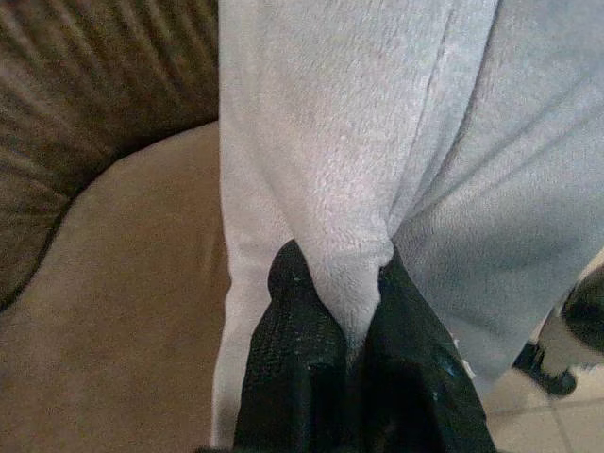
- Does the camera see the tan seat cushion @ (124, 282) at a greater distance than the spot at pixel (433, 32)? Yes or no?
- Yes.
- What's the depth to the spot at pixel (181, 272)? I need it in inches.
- About 18.3 in from the camera.
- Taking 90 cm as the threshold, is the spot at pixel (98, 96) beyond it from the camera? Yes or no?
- No.
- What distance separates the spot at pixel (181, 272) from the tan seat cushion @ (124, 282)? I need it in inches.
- About 3.0 in.
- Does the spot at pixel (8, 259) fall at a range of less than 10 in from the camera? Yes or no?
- No.
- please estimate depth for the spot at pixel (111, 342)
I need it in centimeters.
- Estimated at 43.9 cm.
